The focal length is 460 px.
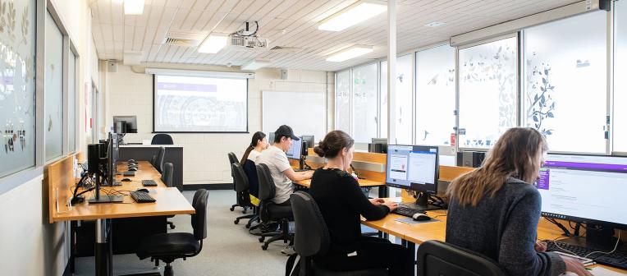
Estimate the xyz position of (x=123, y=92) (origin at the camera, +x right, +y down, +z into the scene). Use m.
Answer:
(-3.69, -0.88, 9.00)

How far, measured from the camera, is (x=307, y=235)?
2523 millimetres

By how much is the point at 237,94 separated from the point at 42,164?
7509mm

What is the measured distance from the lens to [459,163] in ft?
12.3

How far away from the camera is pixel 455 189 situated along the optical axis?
194 cm

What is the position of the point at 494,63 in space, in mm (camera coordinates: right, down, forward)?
(2409, -989, 6176)

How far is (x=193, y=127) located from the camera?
9.55m

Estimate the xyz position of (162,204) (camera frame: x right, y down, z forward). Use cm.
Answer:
(-101, 44, 310)

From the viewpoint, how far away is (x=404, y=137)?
811cm

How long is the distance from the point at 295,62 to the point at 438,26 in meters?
3.69

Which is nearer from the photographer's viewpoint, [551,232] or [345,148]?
[551,232]

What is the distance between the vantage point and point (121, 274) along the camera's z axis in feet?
12.6

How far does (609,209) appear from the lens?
2.02 m

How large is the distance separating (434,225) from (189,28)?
4.56 metres

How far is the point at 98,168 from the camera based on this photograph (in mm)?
3184

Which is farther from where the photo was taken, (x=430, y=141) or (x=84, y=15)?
(x=430, y=141)

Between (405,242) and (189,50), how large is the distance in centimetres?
595

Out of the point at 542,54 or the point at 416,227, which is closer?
the point at 416,227

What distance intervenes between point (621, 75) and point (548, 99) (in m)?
0.86

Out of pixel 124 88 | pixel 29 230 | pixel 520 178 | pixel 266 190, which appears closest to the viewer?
pixel 520 178

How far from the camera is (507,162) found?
1836 mm

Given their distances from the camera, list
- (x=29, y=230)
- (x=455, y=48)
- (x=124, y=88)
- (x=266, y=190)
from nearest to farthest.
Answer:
(x=29, y=230), (x=266, y=190), (x=455, y=48), (x=124, y=88)

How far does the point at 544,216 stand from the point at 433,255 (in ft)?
2.83
